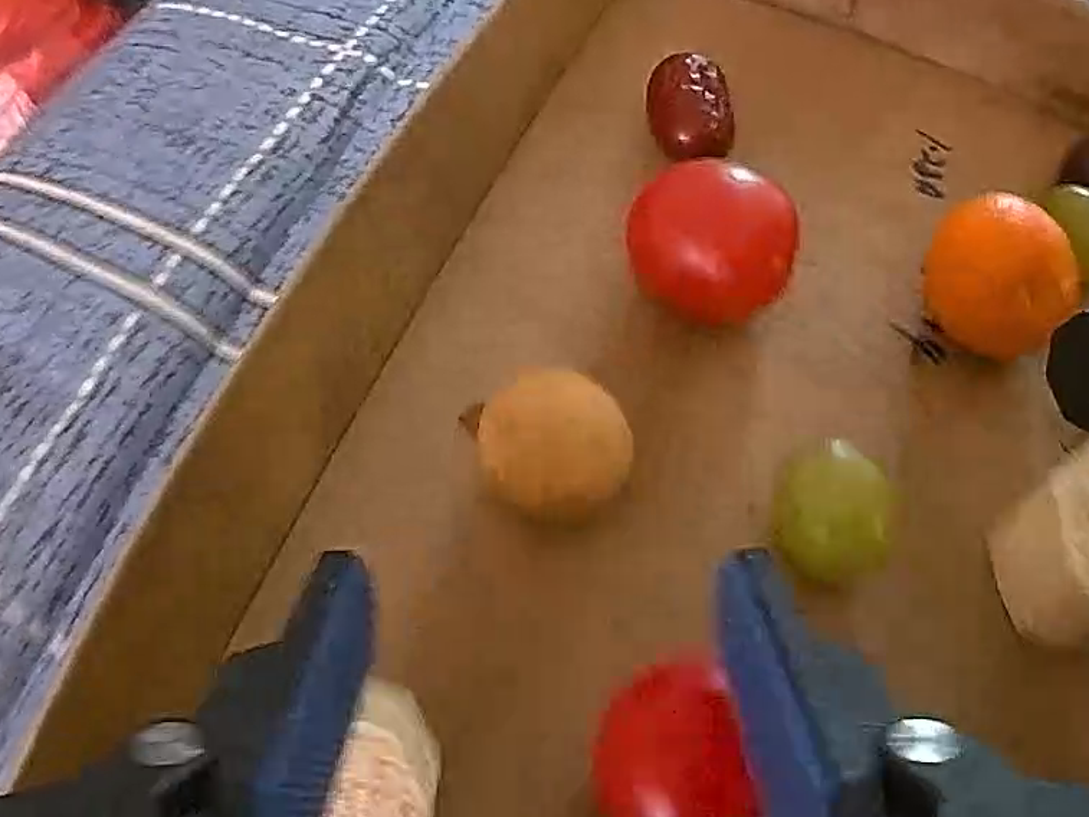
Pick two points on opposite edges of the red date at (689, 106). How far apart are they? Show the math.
True span: about 2.1 cm
Opposite edges: (645, 110), (732, 103)
Span in the image = sqrt((732 - 645)^2 + (110 - 103)^2) = 87 px
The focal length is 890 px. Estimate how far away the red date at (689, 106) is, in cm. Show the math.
Distance from the camera = focal length * true span / span in the image = 890 * 2.1 / 87 = 21.5 cm
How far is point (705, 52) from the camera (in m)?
0.228
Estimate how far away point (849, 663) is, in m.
0.088
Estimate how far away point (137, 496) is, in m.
0.161
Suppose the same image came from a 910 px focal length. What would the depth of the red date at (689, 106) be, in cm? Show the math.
Distance from the camera = focal length * true span / span in the image = 910 * 2.1 / 87 = 22.0 cm
